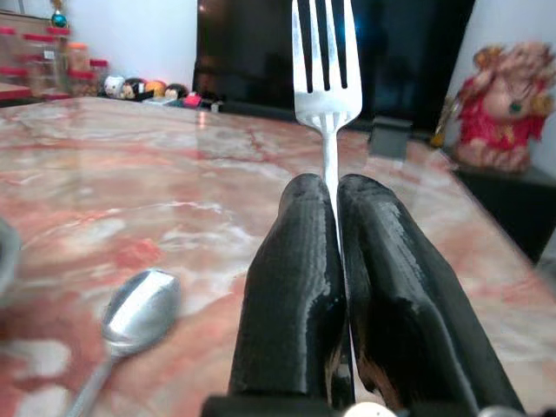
distance camera to the fork seen at 327,102: 11.6 cm.
farther of the point at 225,221 and the point at 229,181: The point at 229,181.
the point at 325,60 z-depth: 12.7 cm.
farther item, the point at 246,119 vs the point at 470,102: The point at 470,102.
depth at the point at 473,149: 126.7 cm.
spatial distance the point at 473,149 to the fork seen at 327,102: 135.7 cm.
